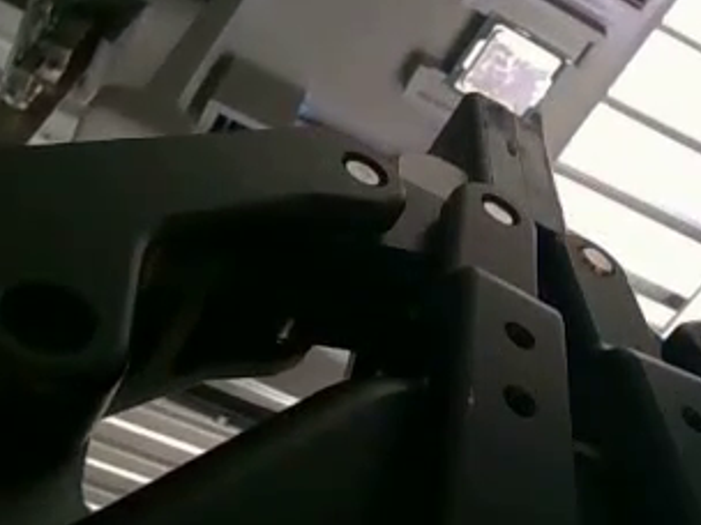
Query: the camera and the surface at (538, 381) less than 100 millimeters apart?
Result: Yep
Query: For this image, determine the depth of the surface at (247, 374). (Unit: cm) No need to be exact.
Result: 11 centimeters
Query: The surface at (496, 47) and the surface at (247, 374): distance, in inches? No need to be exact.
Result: 10 inches
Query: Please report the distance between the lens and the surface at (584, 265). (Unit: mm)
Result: 118 millimeters
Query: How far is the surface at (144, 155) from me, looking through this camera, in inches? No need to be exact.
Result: 4 inches
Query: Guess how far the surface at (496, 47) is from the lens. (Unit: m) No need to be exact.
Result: 0.34 meters
